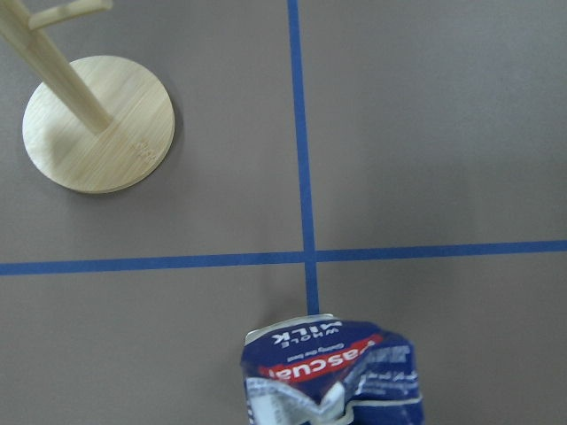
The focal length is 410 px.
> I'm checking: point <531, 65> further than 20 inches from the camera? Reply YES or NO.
NO
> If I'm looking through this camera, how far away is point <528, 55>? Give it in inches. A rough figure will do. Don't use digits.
Sixteen inches
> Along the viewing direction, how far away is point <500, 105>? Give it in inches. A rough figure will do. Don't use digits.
Sixteen inches
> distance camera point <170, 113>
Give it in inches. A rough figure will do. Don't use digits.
Fourteen inches
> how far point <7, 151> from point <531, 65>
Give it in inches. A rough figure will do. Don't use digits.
Twenty inches
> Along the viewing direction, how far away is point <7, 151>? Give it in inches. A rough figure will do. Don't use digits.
Fourteen inches
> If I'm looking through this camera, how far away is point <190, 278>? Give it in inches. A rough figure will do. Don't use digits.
Fourteen inches
